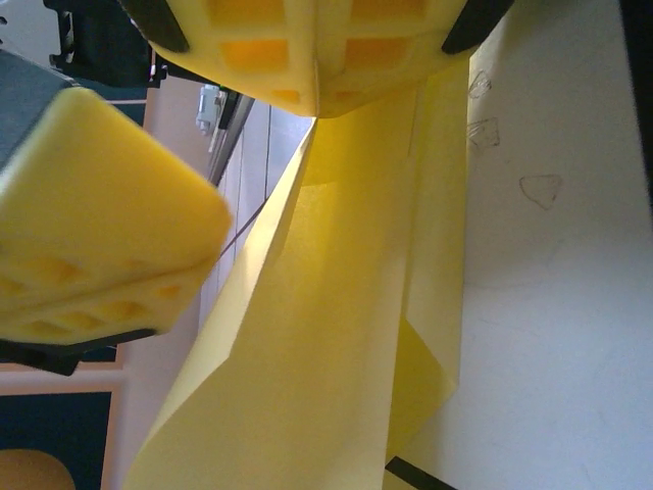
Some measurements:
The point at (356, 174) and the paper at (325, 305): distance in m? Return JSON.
{"value_m": 0.030}

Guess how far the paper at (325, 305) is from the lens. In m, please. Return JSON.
{"value_m": 0.084}

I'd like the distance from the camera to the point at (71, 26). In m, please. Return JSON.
{"value_m": 0.319}

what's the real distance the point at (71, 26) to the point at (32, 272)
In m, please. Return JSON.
{"value_m": 0.338}

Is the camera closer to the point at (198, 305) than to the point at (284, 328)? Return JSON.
{"value": false}

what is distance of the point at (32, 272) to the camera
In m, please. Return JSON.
{"value_m": 0.074}

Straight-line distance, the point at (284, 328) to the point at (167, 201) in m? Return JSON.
{"value_m": 0.034}

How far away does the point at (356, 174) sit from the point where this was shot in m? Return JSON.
{"value_m": 0.090}

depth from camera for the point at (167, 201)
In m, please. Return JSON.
{"value_m": 0.077}

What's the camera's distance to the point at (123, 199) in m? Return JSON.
{"value_m": 0.073}

